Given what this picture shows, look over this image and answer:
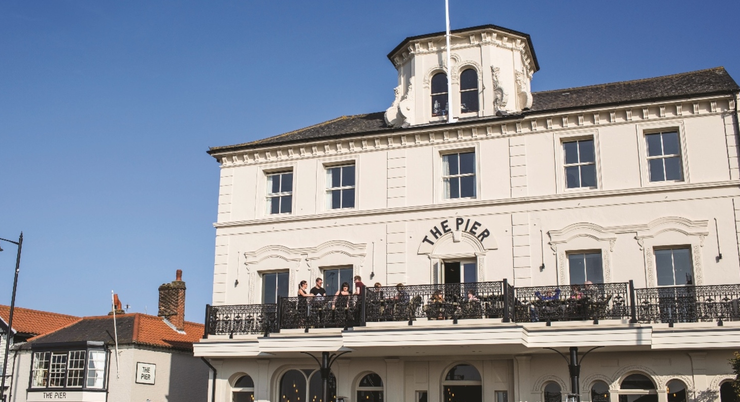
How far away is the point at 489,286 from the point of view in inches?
815

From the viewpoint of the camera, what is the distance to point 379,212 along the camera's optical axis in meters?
24.1

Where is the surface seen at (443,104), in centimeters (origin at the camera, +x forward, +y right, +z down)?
(2486, 235, -309)

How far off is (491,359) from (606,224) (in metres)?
4.95

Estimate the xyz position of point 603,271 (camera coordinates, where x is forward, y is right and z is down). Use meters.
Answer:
(21.48, 6.46, 1.96)

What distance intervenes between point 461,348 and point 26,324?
67.0 feet

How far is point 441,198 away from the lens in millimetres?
23788

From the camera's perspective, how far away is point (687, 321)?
19.7 m

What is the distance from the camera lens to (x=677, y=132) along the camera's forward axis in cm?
2197

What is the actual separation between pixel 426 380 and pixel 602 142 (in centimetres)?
858

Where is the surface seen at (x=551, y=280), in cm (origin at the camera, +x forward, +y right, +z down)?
(2175, 510, 223)

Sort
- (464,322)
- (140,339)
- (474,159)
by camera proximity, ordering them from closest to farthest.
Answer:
(464,322)
(474,159)
(140,339)

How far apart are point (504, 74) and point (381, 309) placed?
8689 millimetres

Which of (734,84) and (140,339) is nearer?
(734,84)

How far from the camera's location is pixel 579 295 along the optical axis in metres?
20.1

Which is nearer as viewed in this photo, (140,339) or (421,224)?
(421,224)

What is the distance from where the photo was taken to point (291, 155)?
25.8 metres

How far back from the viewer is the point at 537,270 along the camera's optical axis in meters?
22.0

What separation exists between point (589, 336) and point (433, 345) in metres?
3.94

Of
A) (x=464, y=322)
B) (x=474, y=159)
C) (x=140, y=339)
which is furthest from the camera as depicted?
(x=140, y=339)

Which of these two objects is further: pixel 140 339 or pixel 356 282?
pixel 140 339

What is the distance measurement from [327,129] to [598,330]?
11728 mm

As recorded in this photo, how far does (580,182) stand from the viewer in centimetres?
2262
